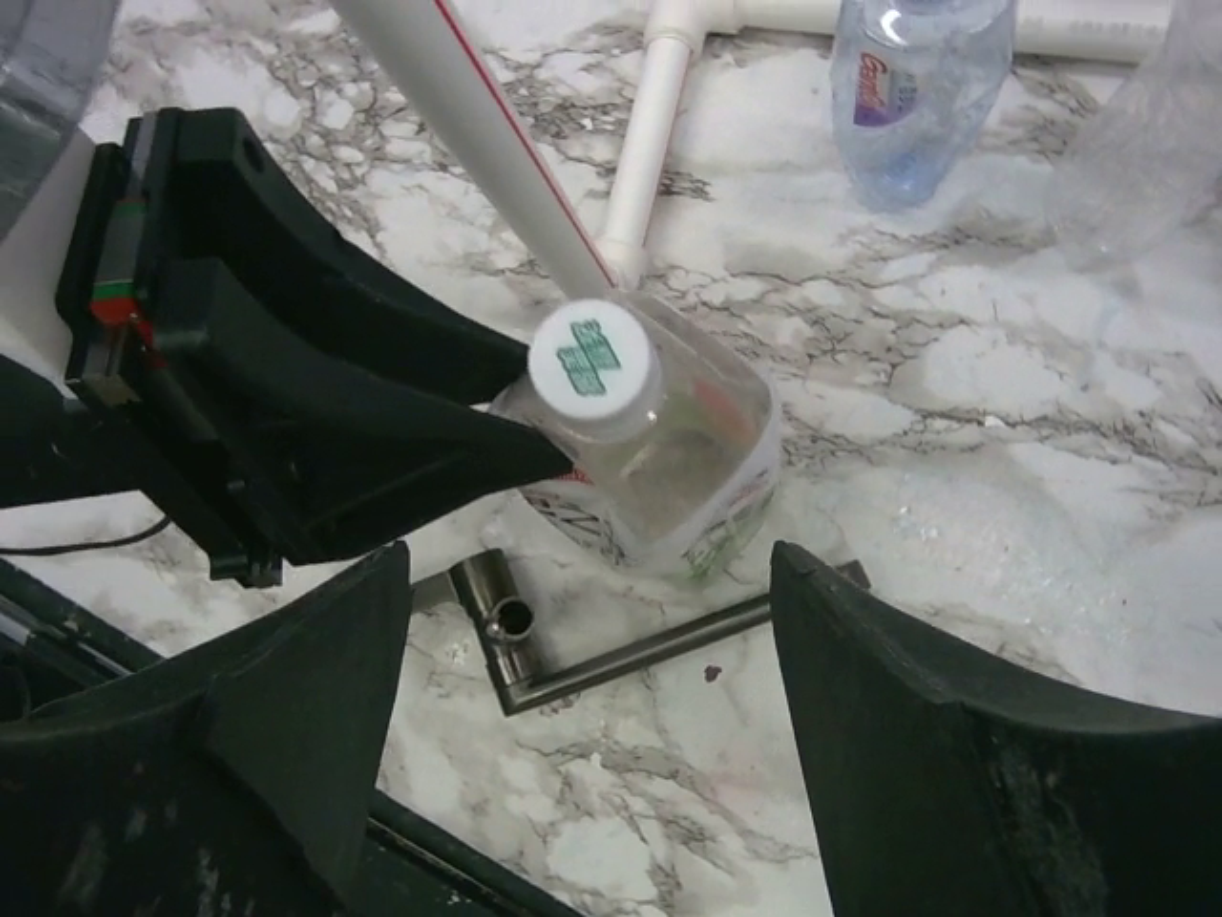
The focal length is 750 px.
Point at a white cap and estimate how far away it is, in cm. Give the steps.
Pixel: (596, 371)
Edge pixels: (536, 332), (659, 398)
Size in pixels = sqrt((659 - 536)^2 + (398 - 332)^2) = 140 px
Actual size: about 3.3 cm
Depth = focal length * actual size / size in pixels = 750 * 3.3 / 140 = 17.7 cm
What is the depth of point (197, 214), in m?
0.17
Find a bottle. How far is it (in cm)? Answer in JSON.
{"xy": [919, 65], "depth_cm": 25.8}
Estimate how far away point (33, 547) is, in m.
0.49
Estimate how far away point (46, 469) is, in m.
0.17
